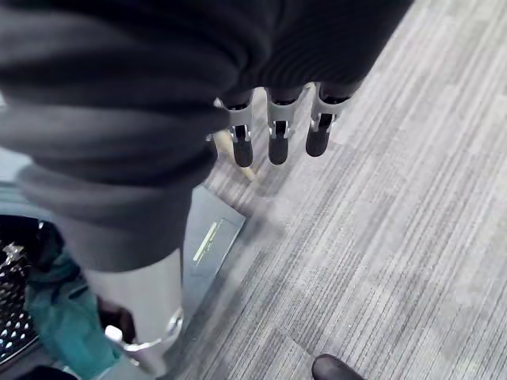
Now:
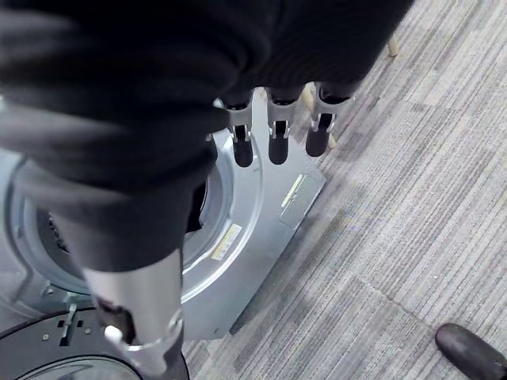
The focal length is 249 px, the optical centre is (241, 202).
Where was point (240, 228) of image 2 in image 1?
hidden
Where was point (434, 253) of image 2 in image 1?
[347, 300]
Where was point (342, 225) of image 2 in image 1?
[262, 268]
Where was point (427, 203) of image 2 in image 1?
[339, 246]
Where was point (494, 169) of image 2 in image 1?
[395, 213]
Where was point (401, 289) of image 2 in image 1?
[319, 341]
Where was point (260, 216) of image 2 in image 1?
hidden
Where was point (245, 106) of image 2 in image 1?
on the gripper
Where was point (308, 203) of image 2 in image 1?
[227, 246]
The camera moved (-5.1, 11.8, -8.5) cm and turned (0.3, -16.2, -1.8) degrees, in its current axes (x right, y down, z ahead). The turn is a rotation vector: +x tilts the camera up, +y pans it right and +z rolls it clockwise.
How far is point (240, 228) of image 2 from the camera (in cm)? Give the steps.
In image 1: hidden, so can't triangulate
Depth ~ 58.9 cm
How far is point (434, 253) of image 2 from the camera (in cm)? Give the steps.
In image 1: (347, 300)
Lens distortion: small
Without the rotation = (347, 300) rotated by (-0.3, 16.2, 1.8) degrees = (441, 325)
Parallax in y = 325 - 253 = 72 px
Pixels from centre = 325 - 202 = 123 px
Depth = (focal length * move down - pixels from centre * move ahead) / parallax = (249 * 11.8 - 123 * (-8.5)) / 72 = (2938.2 - (-1045.5)) / 72 = 3983.7 / 72 = 55.3 cm
